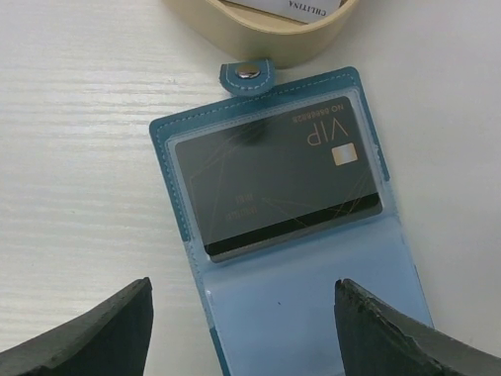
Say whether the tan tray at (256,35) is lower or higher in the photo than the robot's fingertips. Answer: higher
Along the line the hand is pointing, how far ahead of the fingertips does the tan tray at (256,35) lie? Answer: 97 mm
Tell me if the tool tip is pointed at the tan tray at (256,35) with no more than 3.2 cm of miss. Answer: no
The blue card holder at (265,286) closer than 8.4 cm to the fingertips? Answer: yes
